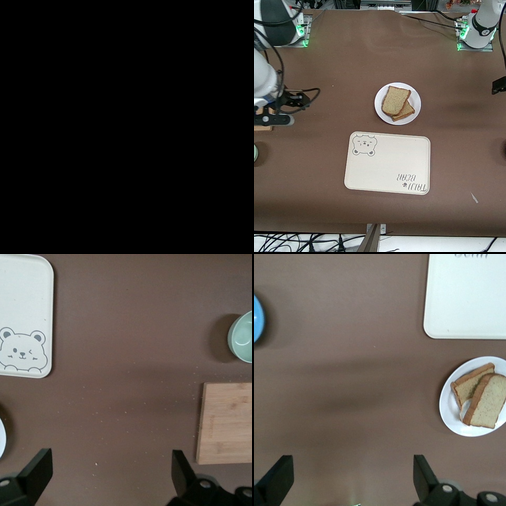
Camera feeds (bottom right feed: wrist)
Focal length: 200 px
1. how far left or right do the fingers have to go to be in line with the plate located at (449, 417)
22.8 centimeters to the right
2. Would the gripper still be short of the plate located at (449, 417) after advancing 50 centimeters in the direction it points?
no
